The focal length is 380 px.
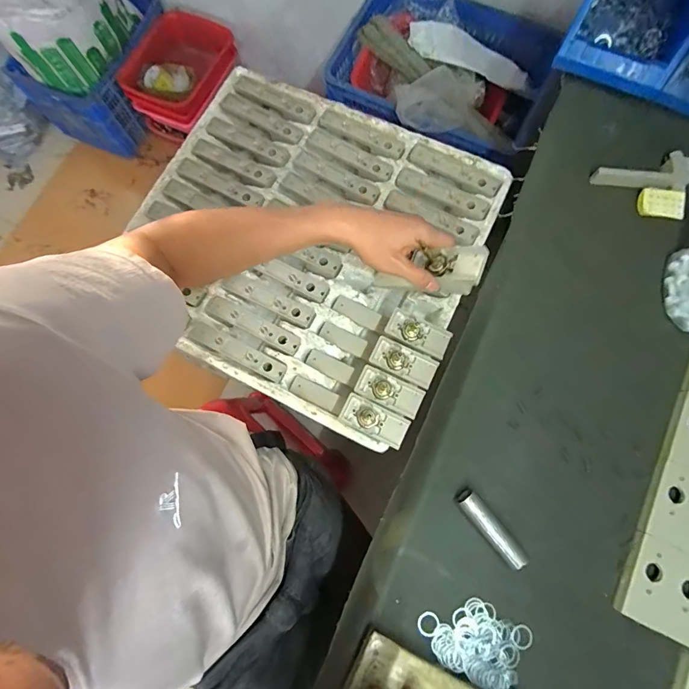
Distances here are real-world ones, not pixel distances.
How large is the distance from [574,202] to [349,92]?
0.637 meters

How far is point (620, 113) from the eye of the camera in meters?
0.598

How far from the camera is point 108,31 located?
1.120 m

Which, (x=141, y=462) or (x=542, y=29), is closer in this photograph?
(x=141, y=462)

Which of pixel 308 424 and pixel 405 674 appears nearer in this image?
pixel 405 674

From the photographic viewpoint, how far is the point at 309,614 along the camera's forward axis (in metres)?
0.550

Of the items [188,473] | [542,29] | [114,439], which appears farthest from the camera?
[542,29]

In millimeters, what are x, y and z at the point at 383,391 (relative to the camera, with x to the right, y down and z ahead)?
(55, 66, 546)

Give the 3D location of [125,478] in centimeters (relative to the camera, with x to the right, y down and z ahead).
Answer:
(-14.0, 8.6, 24.5)

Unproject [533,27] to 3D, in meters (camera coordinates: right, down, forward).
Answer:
(0.450, -0.756, 0.916)

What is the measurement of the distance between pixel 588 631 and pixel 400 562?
221mm

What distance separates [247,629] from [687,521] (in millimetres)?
563

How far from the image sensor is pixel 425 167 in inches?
25.69

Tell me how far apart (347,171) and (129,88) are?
1.094m

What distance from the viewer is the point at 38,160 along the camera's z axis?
148.3 centimetres

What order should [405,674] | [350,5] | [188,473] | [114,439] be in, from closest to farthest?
[114,439] → [188,473] → [405,674] → [350,5]

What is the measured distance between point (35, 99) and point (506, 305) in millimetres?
1633

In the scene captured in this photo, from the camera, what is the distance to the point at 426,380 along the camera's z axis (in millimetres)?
547

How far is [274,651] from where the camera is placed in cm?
52.3

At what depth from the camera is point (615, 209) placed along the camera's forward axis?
55.0 centimetres

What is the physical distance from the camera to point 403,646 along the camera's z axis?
0.421 meters

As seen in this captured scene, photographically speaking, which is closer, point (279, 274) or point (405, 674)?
point (405, 674)

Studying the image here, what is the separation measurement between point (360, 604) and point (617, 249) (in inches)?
22.76
